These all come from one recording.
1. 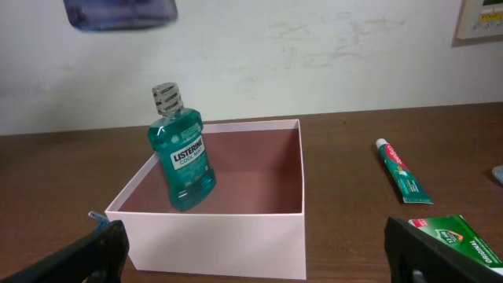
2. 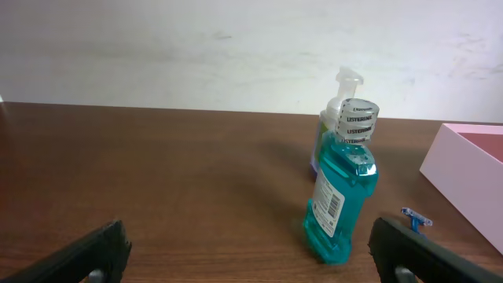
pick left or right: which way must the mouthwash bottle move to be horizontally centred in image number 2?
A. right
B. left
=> B.
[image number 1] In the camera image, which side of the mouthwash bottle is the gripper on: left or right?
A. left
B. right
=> B.
